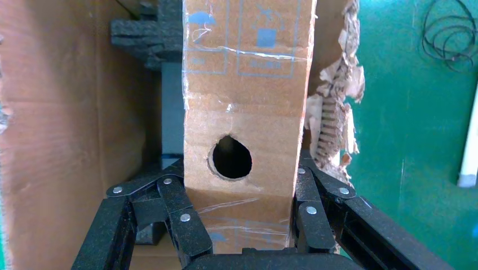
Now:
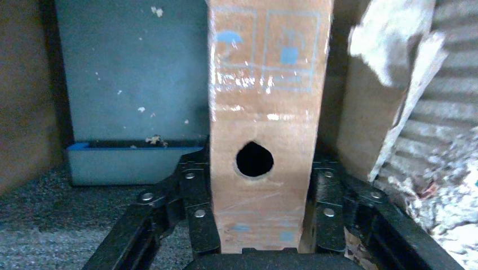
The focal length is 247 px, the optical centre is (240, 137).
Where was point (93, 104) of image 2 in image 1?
[176, 137]
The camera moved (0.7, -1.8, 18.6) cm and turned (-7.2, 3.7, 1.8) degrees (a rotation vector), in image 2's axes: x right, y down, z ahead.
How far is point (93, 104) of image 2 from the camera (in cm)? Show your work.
Match in image 1: (176, 137)
Lens distortion: small
Without the rotation = (176, 137) rotated by (7.2, -3.7, -1.8) degrees = (158, 108)
Parallax in x = 158 - 93 = 65 px
Pixels from centre = 158 - 240 = -82 px
Depth = (focal length * move right - pixels from centre * move ahead) / parallax = (247 * 0.7 - (-82) * 18.6) / 65 = (172.9 - (-1525.2)) / 65 = 1698.1 / 65 = 26.1 cm
